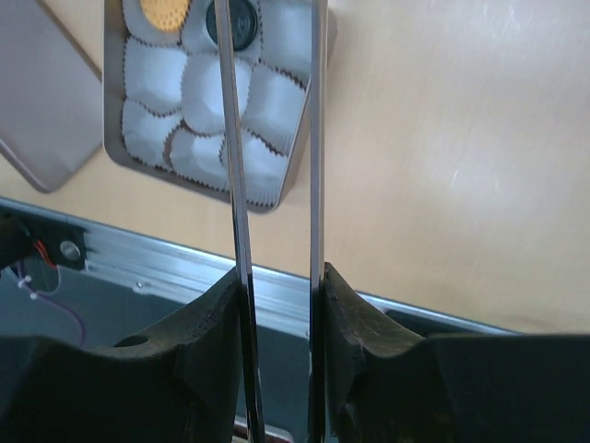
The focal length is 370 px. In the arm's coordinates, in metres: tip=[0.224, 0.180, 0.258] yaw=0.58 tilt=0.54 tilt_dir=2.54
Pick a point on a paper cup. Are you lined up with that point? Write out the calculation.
Paper cup: pixel (154, 69)
Where the gripper would land: (343, 159)
Gap right in the image ≈ -0.184 m
Gap up in the image ≈ 0.085 m
Image right, in the arm's axes = (cos(yaw), sin(yaw)) = (cos(0.58), sin(0.58)) = (0.836, 0.548)
Image up, in the arm's axes = (-sin(yaw), cos(yaw)) = (-0.548, 0.836)
Move = gap right × image right + gap up × image up = -0.184 × (0.836, 0.548) + 0.085 × (-0.548, 0.836) = (-0.200, -0.030) m
New position = tip + move = (0.224, 0.180) + (-0.200, -0.030) = (0.024, 0.150) m
Distance to move = √((-0.200)² + (-0.030)²) = 0.202 m
Lined up (within 0.02 m)? 0.202 ≥ 0.02, so no
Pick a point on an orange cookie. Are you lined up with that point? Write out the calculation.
Orange cookie: pixel (167, 14)
Where the gripper would land: (343, 159)
Gap right in the image ≈ -0.159 m
Gap up in the image ≈ 0.130 m
Image right, in the arm's axes = (cos(yaw), sin(yaw)) = (cos(0.58), sin(0.58)) = (0.836, 0.548)
Image up, in the arm's axes = (-sin(yaw), cos(yaw)) = (-0.548, 0.836)
Move = gap right × image right + gap up × image up = -0.159 × (0.836, 0.548) + 0.130 × (-0.548, 0.836) = (-0.204, 0.022) m
New position = tip + move = (0.224, 0.180) + (-0.204, 0.022) = (0.020, 0.202) m
Distance to move = √((-0.204)² + 0.022²) = 0.205 m
Lined up (within 0.02 m)? 0.205 ≥ 0.02, so no
